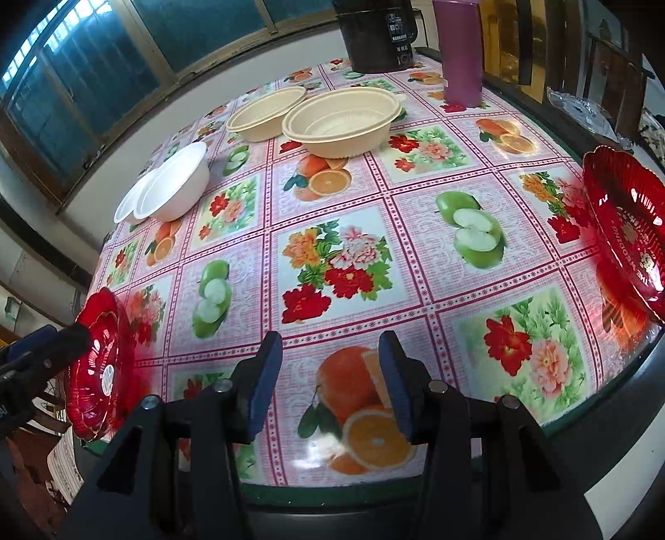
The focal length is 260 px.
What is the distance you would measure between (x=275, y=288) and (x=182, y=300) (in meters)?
0.119

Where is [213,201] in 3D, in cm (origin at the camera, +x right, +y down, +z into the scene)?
(-16.0, -10.0, 31.8)

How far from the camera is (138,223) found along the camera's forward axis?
37.0cm

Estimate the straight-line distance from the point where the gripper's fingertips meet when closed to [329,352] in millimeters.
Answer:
48

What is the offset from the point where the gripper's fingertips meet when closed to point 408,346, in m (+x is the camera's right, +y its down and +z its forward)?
(0.051, 0.012, 0.030)

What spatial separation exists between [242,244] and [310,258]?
83mm

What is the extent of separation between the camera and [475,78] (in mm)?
237

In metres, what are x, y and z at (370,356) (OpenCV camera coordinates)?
(0.028, 0.055, 0.164)

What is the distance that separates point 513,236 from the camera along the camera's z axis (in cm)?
17.1

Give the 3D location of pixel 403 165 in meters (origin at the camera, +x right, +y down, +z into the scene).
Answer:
(0.079, -0.115, 0.246)

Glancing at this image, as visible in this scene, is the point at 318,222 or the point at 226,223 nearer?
the point at 318,222

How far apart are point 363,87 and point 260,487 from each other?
44.7cm

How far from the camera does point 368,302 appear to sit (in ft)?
0.604

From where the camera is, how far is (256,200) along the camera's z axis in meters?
0.285

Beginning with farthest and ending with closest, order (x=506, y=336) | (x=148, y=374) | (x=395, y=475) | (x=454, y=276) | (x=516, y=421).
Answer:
(x=148, y=374), (x=454, y=276), (x=506, y=336), (x=395, y=475), (x=516, y=421)

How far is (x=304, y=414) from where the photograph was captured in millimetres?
155

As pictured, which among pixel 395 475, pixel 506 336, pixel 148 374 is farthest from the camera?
pixel 148 374

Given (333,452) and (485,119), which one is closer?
(333,452)

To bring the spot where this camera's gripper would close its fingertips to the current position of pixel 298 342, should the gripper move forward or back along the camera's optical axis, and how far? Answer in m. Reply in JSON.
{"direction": "forward", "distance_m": 0.054}

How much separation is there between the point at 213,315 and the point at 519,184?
32.7 centimetres

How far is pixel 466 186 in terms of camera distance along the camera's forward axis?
0.691 ft

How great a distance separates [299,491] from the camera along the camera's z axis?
0.127 meters

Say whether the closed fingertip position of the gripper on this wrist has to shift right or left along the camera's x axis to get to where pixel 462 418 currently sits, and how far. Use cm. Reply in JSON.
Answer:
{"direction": "right", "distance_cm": 3.8}

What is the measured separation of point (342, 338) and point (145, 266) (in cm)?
31.1

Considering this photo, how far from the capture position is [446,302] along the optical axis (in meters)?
0.166

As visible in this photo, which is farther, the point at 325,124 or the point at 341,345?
the point at 325,124

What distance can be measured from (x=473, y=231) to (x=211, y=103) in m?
1.424
